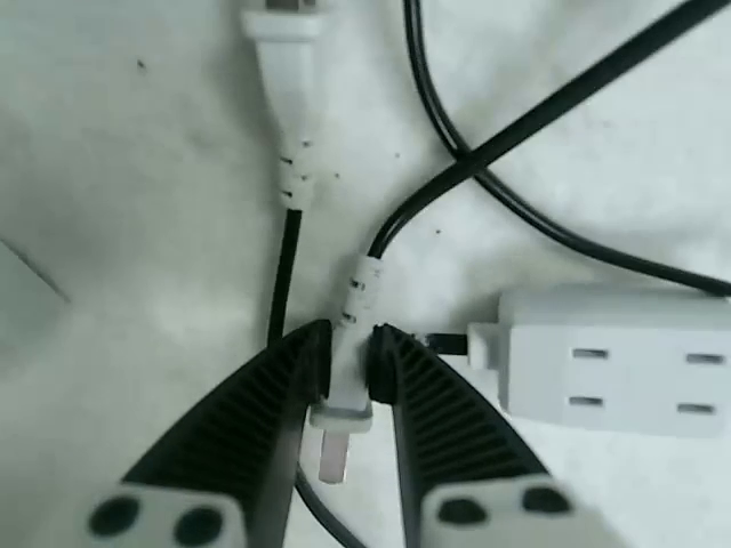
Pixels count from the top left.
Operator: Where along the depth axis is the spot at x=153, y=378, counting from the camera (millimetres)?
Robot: 126
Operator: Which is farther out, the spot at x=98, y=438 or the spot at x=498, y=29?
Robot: spot at x=98, y=438
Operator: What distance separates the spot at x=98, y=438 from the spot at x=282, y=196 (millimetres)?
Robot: 89
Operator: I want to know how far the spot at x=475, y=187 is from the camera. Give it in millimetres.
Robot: 99
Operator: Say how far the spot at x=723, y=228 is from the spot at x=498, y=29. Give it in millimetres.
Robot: 59
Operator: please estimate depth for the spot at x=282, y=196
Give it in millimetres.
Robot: 100
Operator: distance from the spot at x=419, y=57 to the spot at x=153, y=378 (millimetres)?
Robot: 95
